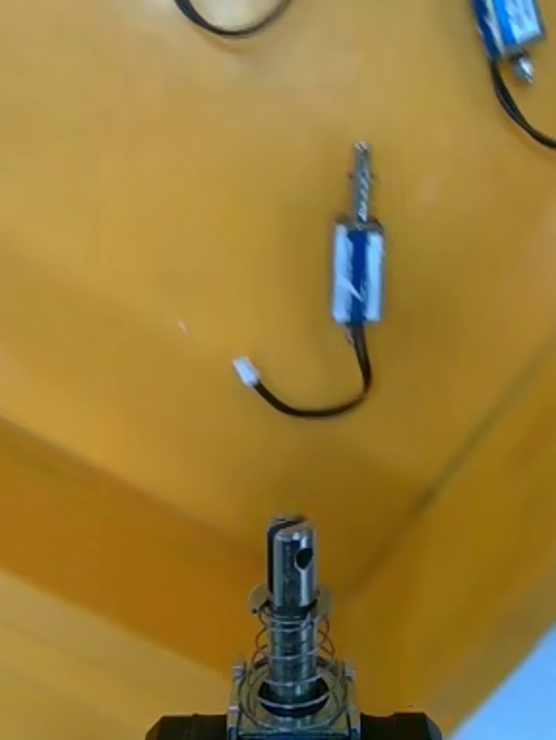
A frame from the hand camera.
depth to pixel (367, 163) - 22.6cm
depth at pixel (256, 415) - 26.1cm
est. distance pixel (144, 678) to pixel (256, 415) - 9.1cm
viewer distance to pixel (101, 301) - 24.6cm
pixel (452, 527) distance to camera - 25.4cm
